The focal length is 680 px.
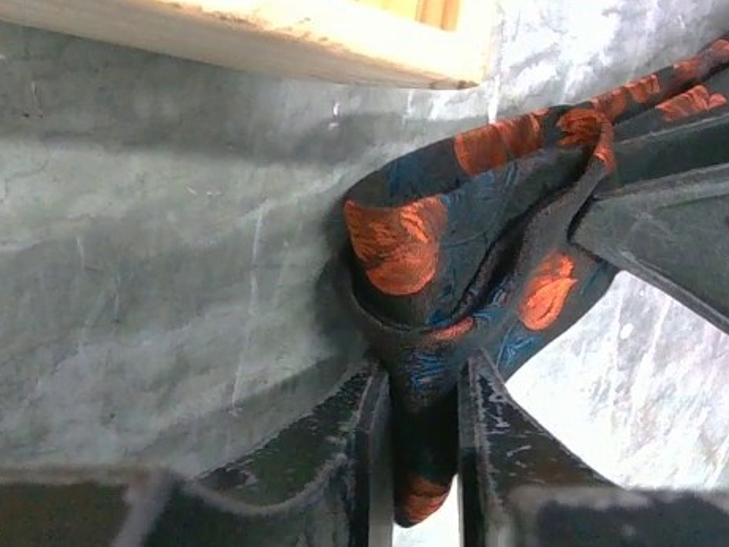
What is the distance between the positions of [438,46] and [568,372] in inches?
6.19

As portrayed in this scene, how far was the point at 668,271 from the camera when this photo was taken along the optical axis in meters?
0.157

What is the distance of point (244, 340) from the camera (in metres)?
0.138

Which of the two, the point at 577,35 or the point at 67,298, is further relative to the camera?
the point at 577,35

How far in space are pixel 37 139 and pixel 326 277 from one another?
60 millimetres

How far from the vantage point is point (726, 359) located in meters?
0.312

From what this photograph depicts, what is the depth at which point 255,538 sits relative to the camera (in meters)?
0.045

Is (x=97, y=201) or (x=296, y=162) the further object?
(x=296, y=162)

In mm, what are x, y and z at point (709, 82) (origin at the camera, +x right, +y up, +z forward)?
(113, 63, 211)

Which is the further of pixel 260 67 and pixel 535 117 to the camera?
pixel 535 117

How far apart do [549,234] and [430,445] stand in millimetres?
54

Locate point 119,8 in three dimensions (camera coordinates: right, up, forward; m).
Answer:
(-0.024, 0.026, 0.071)

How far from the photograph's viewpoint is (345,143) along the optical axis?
0.143 meters

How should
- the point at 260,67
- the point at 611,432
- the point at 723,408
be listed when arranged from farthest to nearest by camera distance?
the point at 723,408 → the point at 611,432 → the point at 260,67

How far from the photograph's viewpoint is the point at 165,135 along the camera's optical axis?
120 millimetres

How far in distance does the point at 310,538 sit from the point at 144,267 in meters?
0.077

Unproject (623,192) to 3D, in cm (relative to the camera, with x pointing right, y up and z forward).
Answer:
(6.0, 1.9, 15.2)

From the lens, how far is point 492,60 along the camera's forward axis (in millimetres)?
165

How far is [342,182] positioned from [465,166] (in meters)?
0.029

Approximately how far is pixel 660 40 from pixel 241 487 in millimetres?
203

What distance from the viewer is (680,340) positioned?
0.893 feet

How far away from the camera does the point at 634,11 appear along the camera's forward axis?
200 mm

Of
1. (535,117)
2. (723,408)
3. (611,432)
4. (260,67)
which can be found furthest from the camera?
(723,408)
